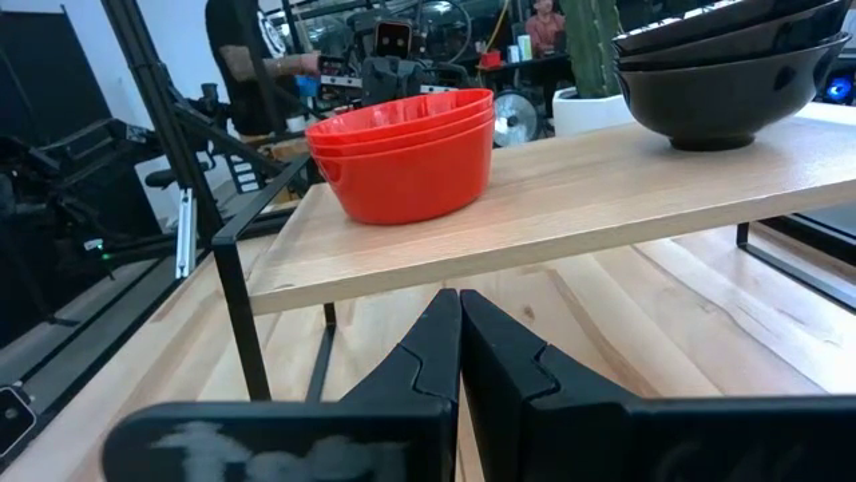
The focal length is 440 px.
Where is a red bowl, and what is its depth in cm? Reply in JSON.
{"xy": [408, 185], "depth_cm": 24.2}
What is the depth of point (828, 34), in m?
0.210
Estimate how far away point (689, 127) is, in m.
0.254
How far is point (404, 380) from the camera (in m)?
0.063
